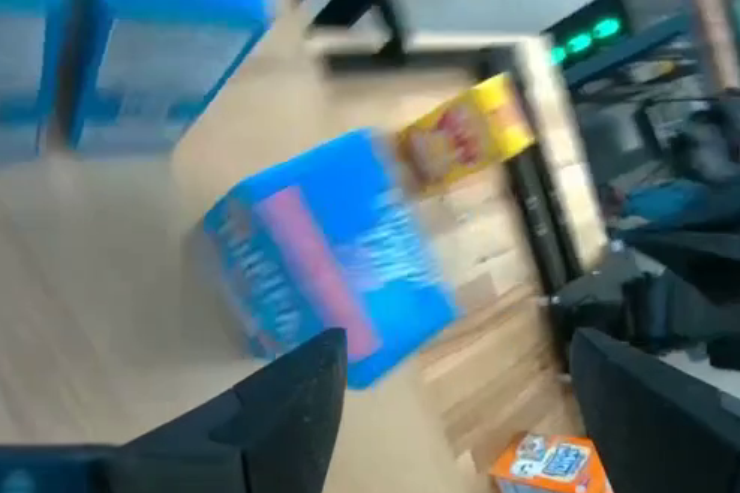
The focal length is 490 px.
Query: Which side of the frame, left or right, is free of the orange box seen at (547,472)?
Result: left
Query: Suppose the orange box seen at (547,472) gets nudged to the left in the picture; would it end up more centred?
Result: yes
